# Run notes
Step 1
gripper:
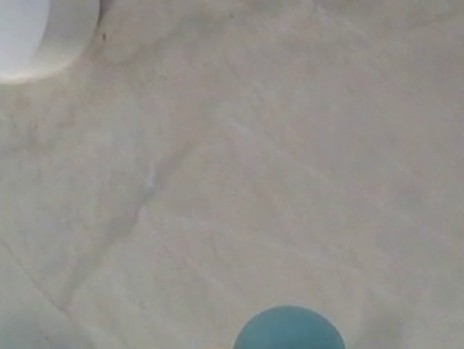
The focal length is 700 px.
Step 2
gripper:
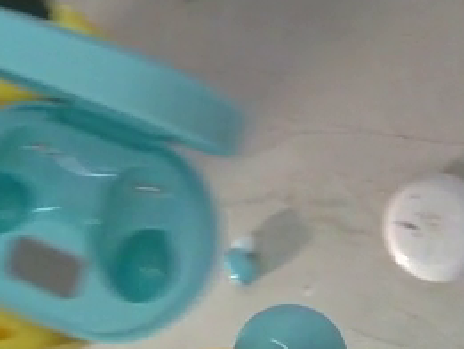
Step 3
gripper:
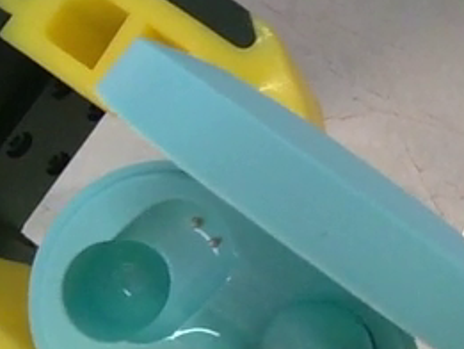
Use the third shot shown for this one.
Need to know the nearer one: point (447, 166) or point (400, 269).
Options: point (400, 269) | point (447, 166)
point (400, 269)
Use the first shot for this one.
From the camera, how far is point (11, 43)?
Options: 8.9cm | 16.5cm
16.5cm
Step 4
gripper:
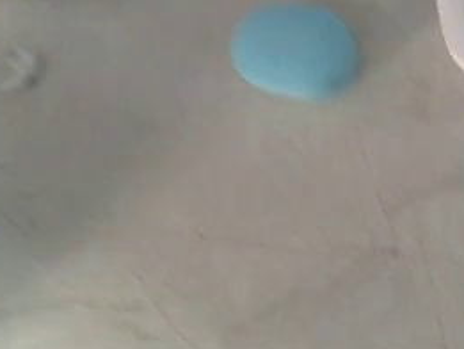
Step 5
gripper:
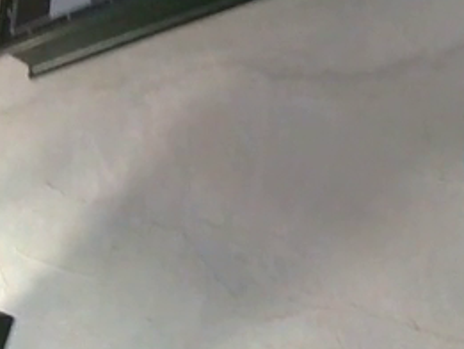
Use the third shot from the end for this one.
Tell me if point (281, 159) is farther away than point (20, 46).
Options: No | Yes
No
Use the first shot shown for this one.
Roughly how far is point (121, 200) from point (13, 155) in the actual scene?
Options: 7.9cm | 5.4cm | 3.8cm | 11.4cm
3.8cm
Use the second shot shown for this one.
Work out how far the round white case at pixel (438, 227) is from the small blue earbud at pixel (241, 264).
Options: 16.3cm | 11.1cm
11.1cm
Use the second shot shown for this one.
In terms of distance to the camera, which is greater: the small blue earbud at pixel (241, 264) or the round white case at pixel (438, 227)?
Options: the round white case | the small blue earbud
the small blue earbud
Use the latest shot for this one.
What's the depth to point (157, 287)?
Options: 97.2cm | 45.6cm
45.6cm
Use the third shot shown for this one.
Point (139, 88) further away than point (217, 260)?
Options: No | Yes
No
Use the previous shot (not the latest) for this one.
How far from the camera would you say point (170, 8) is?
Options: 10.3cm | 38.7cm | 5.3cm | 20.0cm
38.7cm
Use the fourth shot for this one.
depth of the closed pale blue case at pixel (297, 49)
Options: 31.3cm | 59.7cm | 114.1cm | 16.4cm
31.3cm
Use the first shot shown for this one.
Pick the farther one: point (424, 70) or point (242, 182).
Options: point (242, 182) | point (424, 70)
point (242, 182)
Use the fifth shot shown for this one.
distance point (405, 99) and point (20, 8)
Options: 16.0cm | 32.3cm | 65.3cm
32.3cm
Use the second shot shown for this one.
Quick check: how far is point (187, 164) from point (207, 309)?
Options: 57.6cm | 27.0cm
27.0cm
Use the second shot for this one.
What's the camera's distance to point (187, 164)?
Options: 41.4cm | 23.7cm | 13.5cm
13.5cm
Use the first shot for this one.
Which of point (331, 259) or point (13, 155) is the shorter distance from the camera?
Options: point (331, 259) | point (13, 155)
point (331, 259)
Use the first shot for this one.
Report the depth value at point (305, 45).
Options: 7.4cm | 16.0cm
16.0cm
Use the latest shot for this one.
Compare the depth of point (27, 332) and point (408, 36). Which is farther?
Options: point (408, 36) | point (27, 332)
point (27, 332)
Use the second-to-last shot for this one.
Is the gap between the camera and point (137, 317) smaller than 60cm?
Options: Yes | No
Yes
